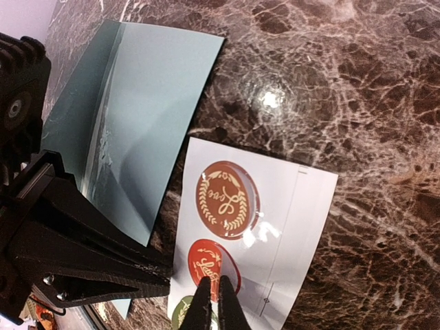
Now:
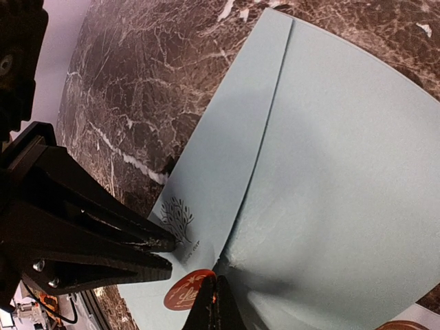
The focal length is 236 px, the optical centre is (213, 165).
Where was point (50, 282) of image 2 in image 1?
on the gripper
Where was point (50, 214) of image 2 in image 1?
on the gripper
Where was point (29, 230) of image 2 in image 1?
on the gripper
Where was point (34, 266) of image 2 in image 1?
on the gripper
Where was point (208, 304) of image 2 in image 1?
on the gripper
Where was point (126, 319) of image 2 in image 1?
hidden
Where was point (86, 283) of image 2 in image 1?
on the gripper
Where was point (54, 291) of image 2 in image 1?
on the gripper
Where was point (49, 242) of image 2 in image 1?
on the gripper
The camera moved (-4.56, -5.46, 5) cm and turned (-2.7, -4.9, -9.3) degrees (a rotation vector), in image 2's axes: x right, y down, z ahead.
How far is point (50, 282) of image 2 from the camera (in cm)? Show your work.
Same point in image 1: it moves with the camera, so can't triangulate
Depth by eye ≈ 8.9 cm
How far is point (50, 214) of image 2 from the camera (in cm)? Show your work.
Same point in image 1: it moves with the camera, so can't triangulate
Depth by eye ≈ 8.0 cm
